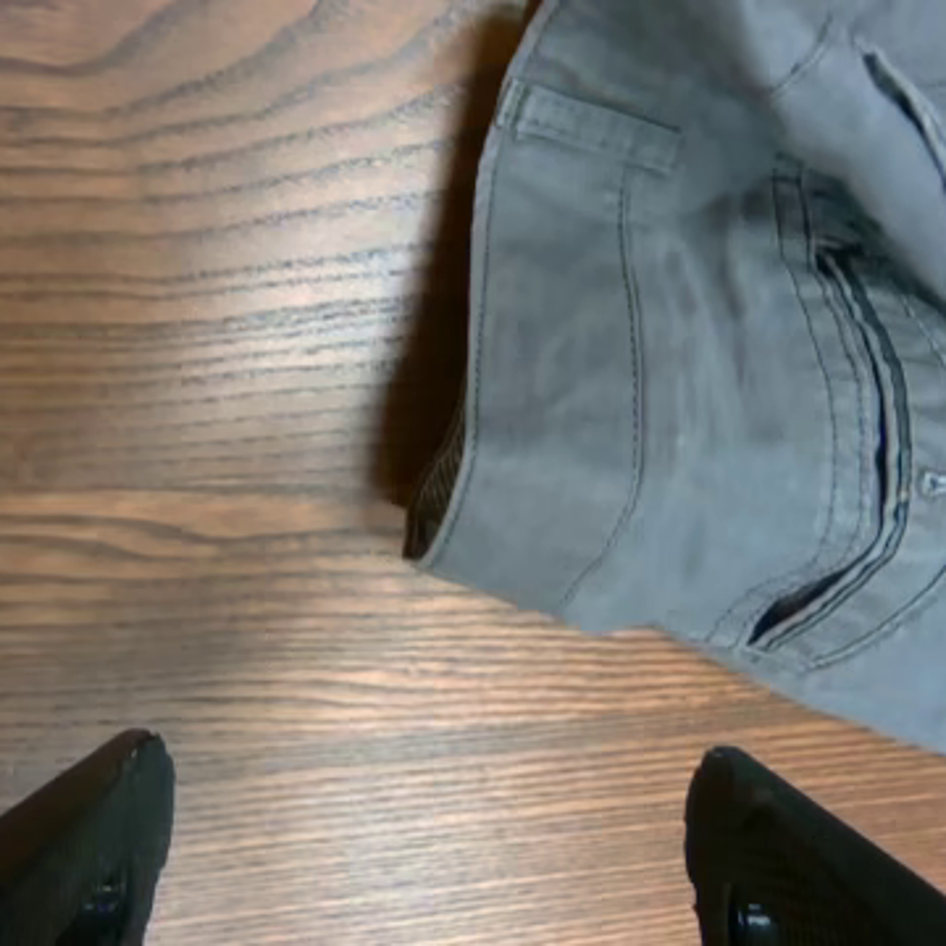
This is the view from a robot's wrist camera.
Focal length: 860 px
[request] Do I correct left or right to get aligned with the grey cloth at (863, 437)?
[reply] Right for the grey cloth at (863, 437).
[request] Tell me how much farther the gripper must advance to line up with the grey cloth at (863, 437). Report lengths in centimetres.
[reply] Roughly 13.4 cm.
